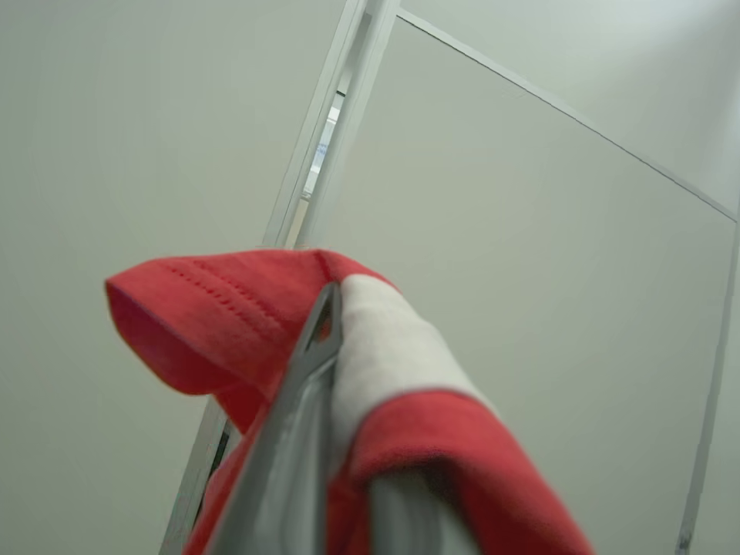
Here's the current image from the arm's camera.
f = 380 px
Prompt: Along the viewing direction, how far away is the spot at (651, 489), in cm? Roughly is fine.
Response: 86 cm

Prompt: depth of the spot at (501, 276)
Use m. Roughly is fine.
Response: 0.67 m

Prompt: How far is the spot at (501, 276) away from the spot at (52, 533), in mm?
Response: 729 mm

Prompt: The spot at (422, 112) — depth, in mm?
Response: 609 mm

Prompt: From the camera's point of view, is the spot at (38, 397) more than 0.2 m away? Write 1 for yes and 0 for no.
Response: 1

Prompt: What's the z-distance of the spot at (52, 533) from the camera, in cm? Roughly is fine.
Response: 41 cm

